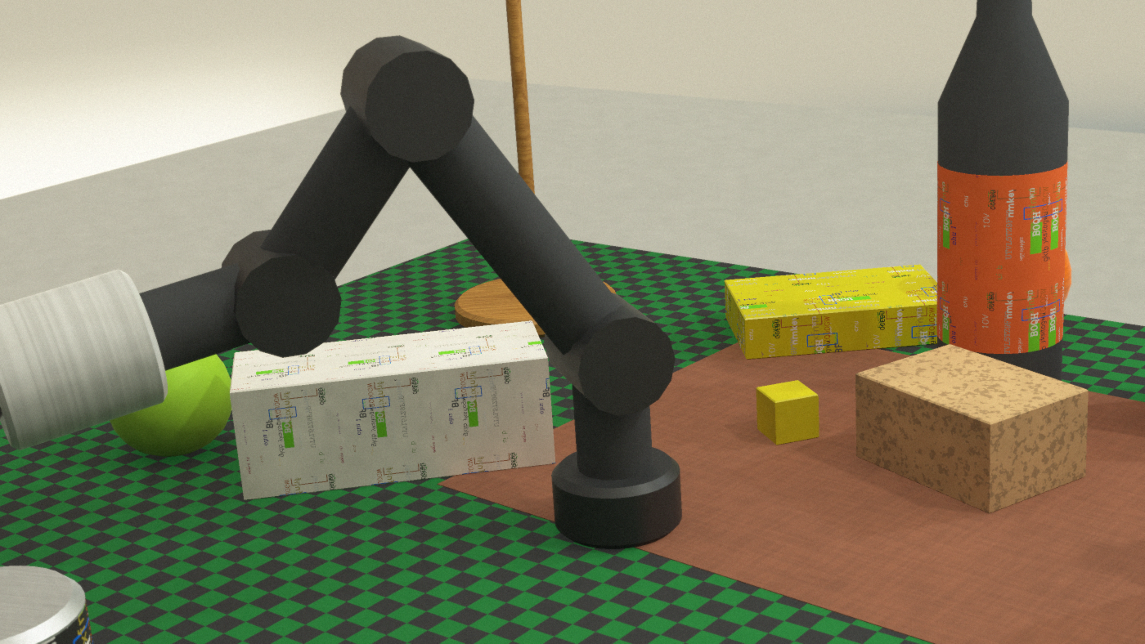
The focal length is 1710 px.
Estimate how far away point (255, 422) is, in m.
0.98
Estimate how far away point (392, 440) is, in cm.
99.6
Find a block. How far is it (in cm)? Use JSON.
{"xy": [788, 412], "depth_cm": 101.7}
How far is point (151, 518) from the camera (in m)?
0.98
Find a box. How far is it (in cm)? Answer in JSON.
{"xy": [972, 427], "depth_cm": 90.9}
